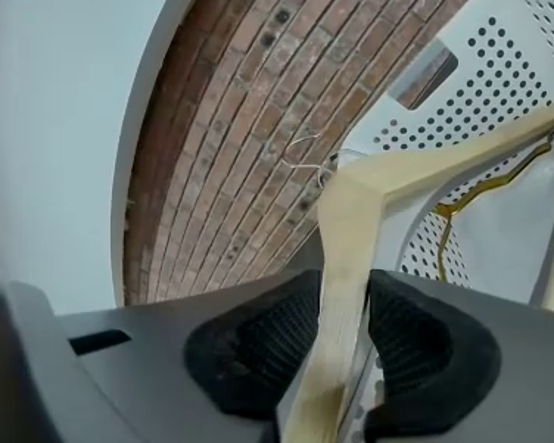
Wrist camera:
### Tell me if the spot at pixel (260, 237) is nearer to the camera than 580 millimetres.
No.

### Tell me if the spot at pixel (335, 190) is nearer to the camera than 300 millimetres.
Yes.

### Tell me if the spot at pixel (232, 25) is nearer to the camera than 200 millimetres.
No.

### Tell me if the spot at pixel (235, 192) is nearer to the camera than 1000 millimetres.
Yes.

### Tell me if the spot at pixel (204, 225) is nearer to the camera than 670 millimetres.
No.

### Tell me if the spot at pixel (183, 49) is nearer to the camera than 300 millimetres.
No.

